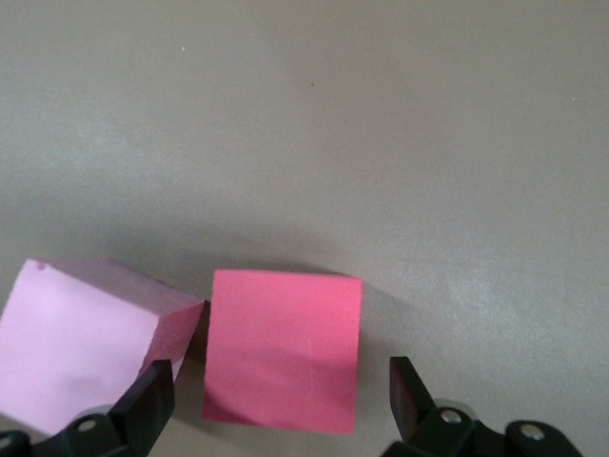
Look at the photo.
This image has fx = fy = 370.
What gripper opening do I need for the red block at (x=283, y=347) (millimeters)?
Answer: 58
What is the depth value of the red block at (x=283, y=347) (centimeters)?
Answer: 14.0
